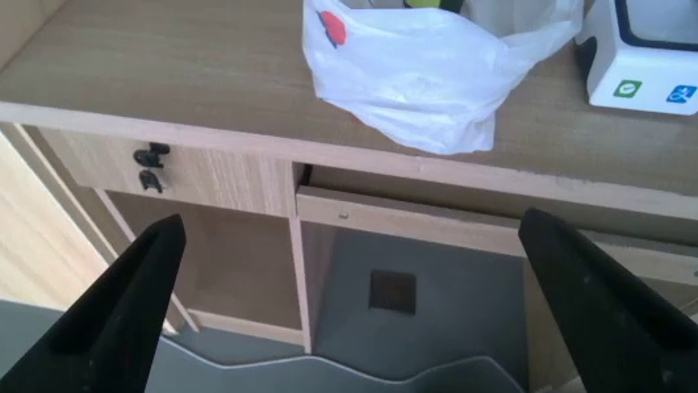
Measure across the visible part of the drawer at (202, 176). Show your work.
Physical span ≈ 29.2 cm
Opposite edges: (57, 154), (294, 190)
Span in the image = sqrt((294 - 57)^2 + (190 - 154)^2) = 240 px
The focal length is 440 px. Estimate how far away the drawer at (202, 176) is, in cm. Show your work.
Distance = focal length * physical span / span in the image = 440 * 29.2 / 240 = 53.5 cm
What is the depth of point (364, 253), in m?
1.166
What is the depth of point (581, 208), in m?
0.438
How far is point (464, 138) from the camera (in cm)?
36.5
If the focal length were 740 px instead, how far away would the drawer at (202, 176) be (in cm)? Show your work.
Distance = focal length * physical span / span in the image = 740 * 29.2 / 240 = 90.0 cm
